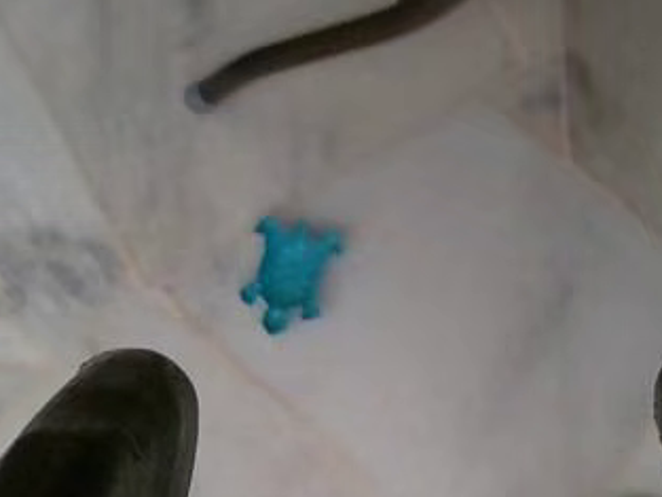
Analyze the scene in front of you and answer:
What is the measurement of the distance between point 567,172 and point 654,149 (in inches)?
2.73

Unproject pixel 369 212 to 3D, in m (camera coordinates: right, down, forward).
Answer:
(0.032, -0.028, 0.695)

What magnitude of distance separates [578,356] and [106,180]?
1.361 feet

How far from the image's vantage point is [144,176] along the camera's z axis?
2.429 ft

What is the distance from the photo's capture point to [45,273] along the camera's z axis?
73.9 centimetres

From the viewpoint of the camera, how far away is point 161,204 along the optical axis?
73.1cm

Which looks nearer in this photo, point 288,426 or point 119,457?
point 119,457

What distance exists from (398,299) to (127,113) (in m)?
0.285

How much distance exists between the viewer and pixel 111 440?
3.11 inches

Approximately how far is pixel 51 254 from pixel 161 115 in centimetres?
15.0

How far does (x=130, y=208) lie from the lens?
73.6 cm

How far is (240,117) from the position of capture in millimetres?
736

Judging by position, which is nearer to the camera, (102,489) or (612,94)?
(102,489)

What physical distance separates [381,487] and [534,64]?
35.9 centimetres

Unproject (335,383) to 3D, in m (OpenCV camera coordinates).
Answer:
(0.004, 0.107, 0.670)

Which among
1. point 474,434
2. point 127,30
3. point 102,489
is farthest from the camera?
point 127,30

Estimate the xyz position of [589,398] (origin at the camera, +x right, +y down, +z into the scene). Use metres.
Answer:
(0.196, 0.113, 0.633)

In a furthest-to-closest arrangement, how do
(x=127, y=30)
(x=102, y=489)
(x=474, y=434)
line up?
(x=127, y=30) → (x=474, y=434) → (x=102, y=489)

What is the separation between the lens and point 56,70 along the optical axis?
78.6 centimetres

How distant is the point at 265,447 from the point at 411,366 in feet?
0.432

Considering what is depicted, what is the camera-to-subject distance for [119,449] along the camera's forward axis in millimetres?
78

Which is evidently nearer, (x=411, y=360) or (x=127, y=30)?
(x=411, y=360)

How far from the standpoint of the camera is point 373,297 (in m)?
0.679
